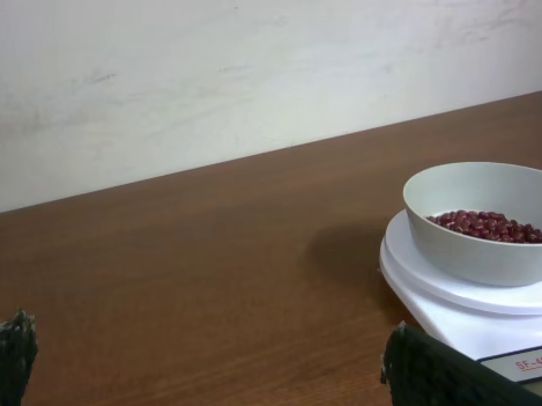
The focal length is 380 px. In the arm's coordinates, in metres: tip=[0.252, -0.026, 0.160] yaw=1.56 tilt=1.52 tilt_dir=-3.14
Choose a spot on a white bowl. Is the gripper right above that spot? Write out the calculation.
White bowl: at (535, 197)
Going straight down, the gripper lands: below the picture
Offset right in the picture ≈ 0.240 m
Offset up in the picture ≈ 0.197 m
Picture right, in the arm's axes = (cos(yaw), sin(yaw)) = (cos(1.56), sin(1.56)) = (0.011, 1.000)
Picture up, in the arm's axes = (-sin(yaw), cos(yaw)) = (-1.000, 0.011)
Move = offset right × picture right + offset up × picture up = 0.240 × (0.011, 1.000) + 0.197 × (-1.000, 0.011) = (-0.194, 0.242) m
Goal = tip + move = (0.252, -0.026) + (-0.194, 0.242) = (0.058, 0.216) m
Distance to move = √((-0.194)² + 0.242²) = 0.310 m
Lined up (within 0.02 m)? 0.310 ≥ 0.02, so no
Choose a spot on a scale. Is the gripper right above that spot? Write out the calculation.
Scale: at (514, 327)
Going straight down, the gripper lands: below the picture
Offset right in the picture ≈ 0.179 m
Offset up in the picture ≈ 0.114 m
Picture right, in the arm's axes = (cos(yaw), sin(yaw)) = (cos(1.56), sin(1.56)) = (0.011, 1.000)
Picture up, in the arm's axes = (-sin(yaw), cos(yaw)) = (-1.000, 0.011)
Move = offset right × picture right + offset up × picture up = 0.179 × (0.011, 1.000) + 0.114 × (-1.000, 0.011) = (-0.112, 0.180) m
Goal = tip + move = (0.252, -0.026) + (-0.112, 0.180) = (0.140, 0.154) m
Distance to move = √((-0.112)² + 0.180²) = 0.212 m
Lined up (within 0.02 m)? 0.212 ≥ 0.02, so no
